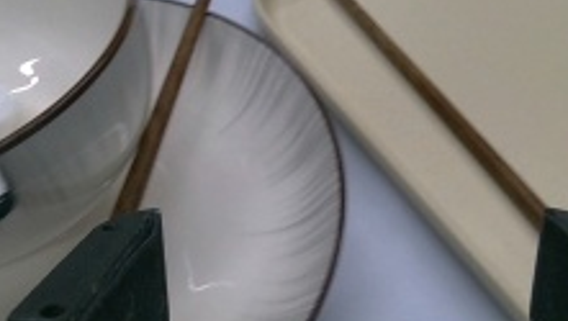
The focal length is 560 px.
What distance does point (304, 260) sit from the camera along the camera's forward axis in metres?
0.153

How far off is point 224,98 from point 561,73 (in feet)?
0.437

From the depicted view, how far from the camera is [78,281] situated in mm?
74

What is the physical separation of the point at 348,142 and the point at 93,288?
143 millimetres

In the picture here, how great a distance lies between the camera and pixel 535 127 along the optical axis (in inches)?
8.05

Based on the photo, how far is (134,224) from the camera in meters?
0.091

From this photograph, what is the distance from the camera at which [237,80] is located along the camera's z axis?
0.201 metres

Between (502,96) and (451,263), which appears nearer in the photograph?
(451,263)

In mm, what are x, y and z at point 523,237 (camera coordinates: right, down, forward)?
(76, 25, 174)

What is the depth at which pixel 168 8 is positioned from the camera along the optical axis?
210 millimetres

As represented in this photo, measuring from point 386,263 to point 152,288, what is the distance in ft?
0.324

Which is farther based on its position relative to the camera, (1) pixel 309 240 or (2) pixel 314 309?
(1) pixel 309 240

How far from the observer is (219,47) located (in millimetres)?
204

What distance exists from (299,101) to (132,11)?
6.2cm

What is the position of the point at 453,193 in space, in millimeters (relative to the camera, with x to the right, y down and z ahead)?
(57, 11, 186)

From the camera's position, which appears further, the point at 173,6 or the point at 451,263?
the point at 173,6

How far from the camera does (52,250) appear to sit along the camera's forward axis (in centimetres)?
17.1

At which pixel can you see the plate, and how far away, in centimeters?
[263,224], 17.3 centimeters
